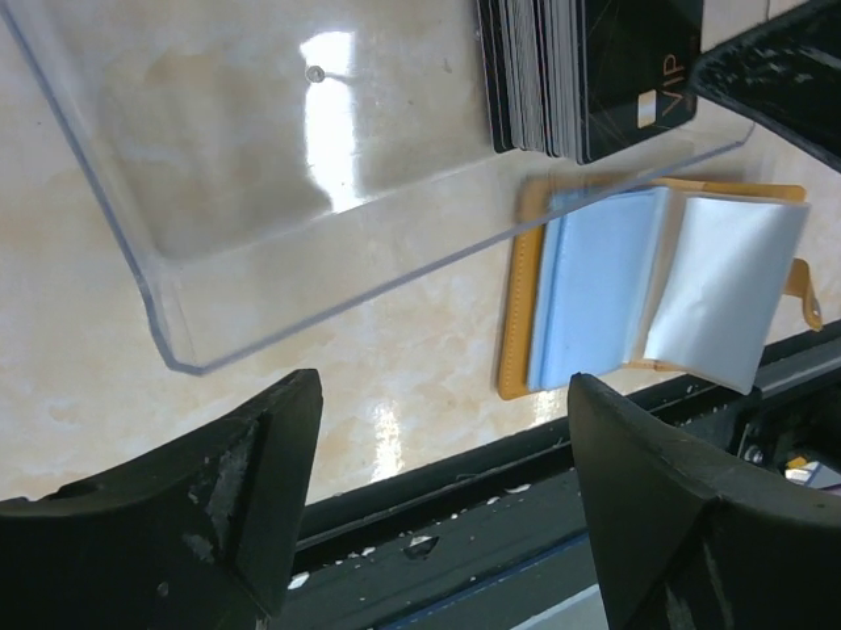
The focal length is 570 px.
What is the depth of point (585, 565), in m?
0.38
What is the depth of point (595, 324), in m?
0.28
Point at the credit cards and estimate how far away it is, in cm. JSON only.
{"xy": [590, 66], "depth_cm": 17.5}
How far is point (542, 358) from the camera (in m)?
0.27
